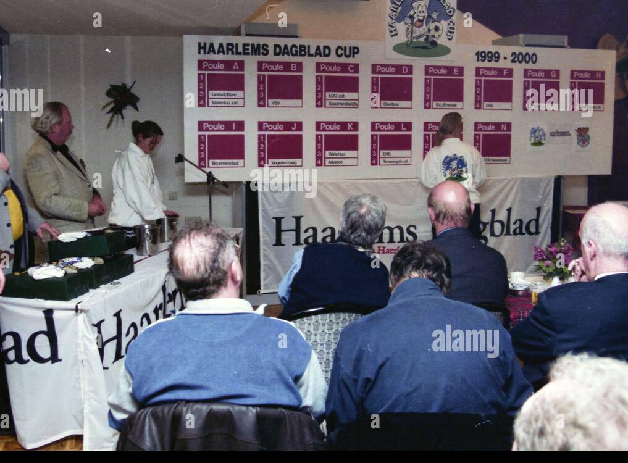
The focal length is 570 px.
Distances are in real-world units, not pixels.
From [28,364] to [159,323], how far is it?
4.18ft

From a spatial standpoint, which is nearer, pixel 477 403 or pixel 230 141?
pixel 477 403

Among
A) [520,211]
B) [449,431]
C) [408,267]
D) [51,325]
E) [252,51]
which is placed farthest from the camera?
[520,211]

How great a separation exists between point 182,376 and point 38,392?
4.57ft

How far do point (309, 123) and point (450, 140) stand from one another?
49.6 inches

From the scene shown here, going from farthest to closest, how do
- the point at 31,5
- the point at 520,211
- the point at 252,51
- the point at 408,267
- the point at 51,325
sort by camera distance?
the point at 520,211 → the point at 252,51 → the point at 31,5 → the point at 51,325 → the point at 408,267

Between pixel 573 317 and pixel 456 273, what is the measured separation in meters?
0.56

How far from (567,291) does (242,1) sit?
3.21 metres

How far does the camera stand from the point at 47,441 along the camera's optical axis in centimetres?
231

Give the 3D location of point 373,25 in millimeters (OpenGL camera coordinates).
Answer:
(605, 2115, -5762)

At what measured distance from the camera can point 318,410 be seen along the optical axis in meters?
1.39

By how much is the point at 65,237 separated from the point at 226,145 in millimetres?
2454

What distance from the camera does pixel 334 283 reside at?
2.03 meters

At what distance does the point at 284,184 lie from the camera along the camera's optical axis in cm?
496

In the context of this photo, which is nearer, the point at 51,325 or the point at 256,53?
the point at 51,325

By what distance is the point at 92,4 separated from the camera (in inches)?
154

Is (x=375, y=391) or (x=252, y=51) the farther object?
(x=252, y=51)

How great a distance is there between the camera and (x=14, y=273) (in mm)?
2261

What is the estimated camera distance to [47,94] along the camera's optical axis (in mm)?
5162

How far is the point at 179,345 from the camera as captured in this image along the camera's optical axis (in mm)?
1237

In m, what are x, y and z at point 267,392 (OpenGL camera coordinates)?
(-0.10, -0.34, -1.22)

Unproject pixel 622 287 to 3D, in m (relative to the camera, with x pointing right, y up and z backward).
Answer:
(0.85, -0.15, -1.62)

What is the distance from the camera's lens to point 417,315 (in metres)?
1.37
